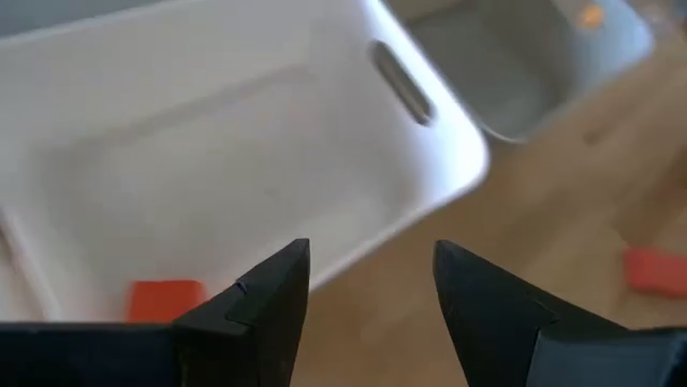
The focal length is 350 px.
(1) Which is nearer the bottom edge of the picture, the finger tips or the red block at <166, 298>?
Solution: The red block at <166, 298> is closer to the bottom edge than the finger tips.
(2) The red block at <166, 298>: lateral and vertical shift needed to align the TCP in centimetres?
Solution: That's 9.0 centimetres left and 4.0 centimetres down.
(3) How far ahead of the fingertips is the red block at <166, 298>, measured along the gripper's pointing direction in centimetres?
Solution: 3.2 centimetres along the approach axis.
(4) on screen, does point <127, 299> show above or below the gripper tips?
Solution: Point <127, 299> appears below the gripper tips in the picture.
